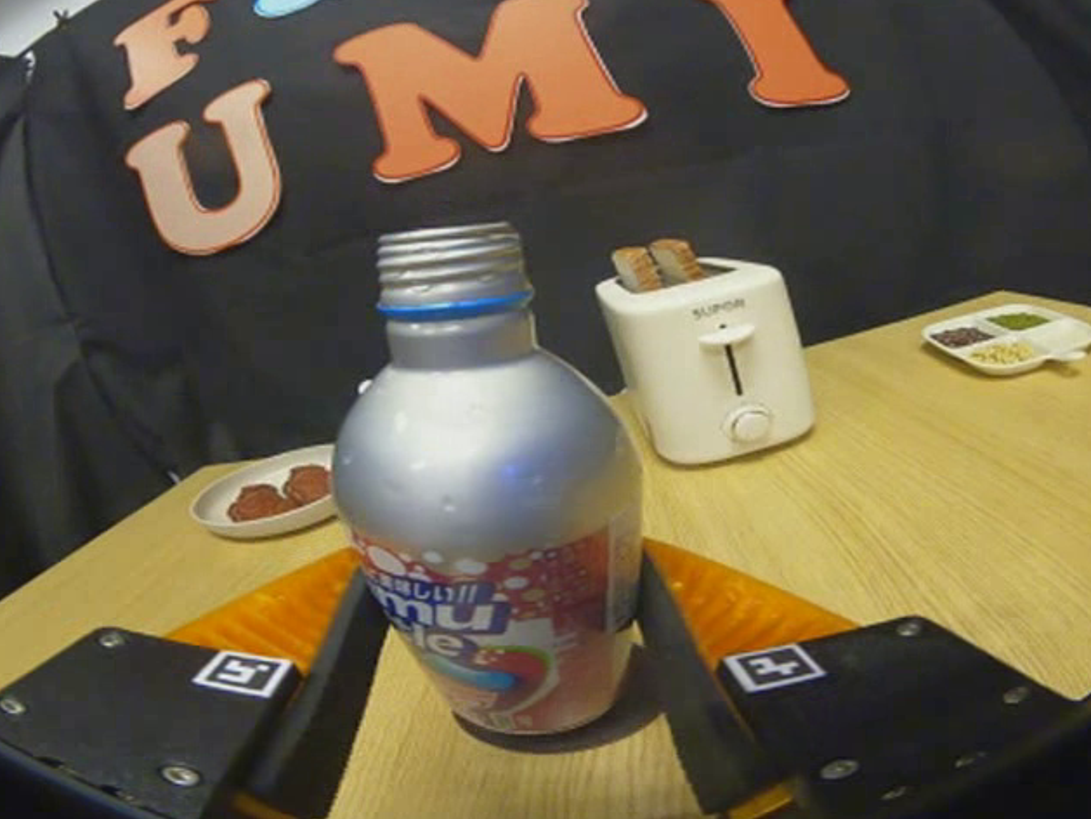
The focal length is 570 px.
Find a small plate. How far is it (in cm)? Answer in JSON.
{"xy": [210, 505], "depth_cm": 60.1}
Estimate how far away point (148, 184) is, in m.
0.851
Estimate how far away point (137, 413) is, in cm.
97.5
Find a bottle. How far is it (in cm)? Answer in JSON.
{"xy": [488, 453], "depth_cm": 9.7}
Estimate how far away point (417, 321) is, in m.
0.102
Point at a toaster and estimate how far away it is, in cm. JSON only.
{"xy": [705, 337], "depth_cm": 39.0}
